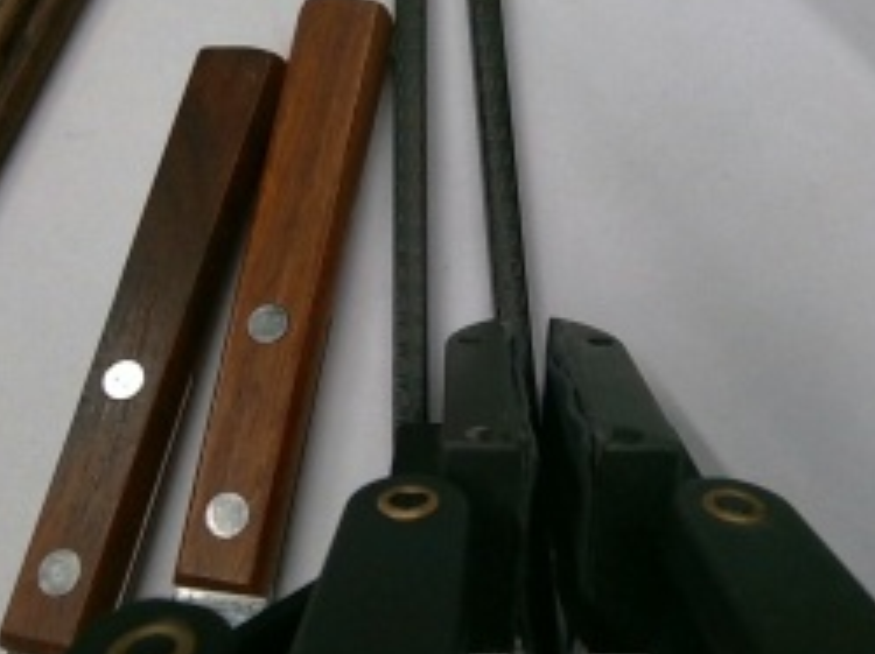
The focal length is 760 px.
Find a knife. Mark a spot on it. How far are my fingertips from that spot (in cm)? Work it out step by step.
Where the fingertips would meet: at (511, 369), depth ≈ 11.2 cm
Knife: at (92, 512), depth ≈ 10.1 cm
Ahead = object depth - fingertip depth = 10.1 - 11.2 = -1.1 cm
Right of the fingertips ≈ -5.7 cm
Down from the fingertips ≈ 1.8 cm
Total distance = √(ahead² + right² + down²) = √((-1.1)² + (-5.7)² + 1.8²) = 6.1 cm
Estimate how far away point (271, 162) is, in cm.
11.9
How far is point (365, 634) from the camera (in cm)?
5.2
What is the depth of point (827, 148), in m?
0.12
